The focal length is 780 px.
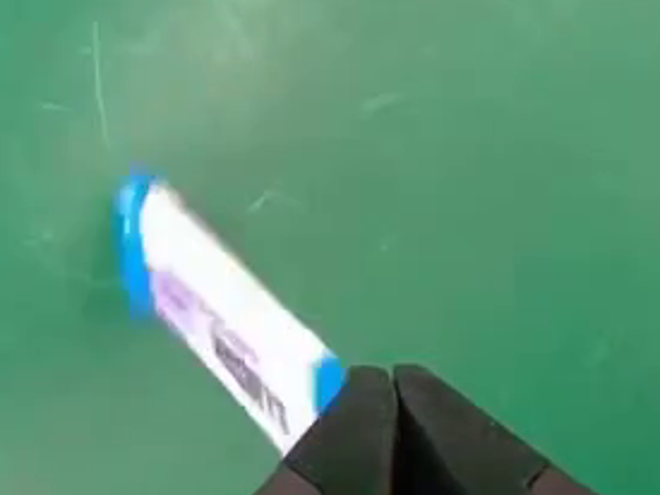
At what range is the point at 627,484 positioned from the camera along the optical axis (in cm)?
27.6

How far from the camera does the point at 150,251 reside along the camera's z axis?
188 mm

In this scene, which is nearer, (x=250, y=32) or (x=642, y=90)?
(x=250, y=32)

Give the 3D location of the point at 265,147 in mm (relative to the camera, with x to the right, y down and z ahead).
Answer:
(-18, -27, 213)

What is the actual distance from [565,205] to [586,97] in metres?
0.037

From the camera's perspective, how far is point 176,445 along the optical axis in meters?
0.207

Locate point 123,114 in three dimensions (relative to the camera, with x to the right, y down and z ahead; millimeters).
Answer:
(-52, -34, 197)

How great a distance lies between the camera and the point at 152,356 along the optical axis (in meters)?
0.203

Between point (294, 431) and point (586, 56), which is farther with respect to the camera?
point (586, 56)

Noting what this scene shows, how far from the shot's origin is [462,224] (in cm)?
24.1

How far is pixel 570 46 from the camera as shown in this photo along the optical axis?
0.835 feet

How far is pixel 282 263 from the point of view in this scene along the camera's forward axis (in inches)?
8.54

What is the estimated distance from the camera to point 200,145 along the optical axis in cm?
20.5

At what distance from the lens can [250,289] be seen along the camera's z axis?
6.32 inches

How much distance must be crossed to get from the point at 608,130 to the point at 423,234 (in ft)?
0.261

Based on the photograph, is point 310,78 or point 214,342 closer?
point 214,342

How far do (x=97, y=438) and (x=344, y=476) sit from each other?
14.4 cm

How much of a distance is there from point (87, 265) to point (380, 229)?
84 mm

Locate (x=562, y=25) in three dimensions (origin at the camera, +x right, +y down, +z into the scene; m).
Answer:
(0.075, -0.071, 0.253)

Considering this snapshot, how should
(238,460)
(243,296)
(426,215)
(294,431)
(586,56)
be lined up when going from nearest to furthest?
(294,431), (243,296), (238,460), (426,215), (586,56)

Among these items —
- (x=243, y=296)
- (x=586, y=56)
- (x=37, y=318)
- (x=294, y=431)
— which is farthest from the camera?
(x=586, y=56)
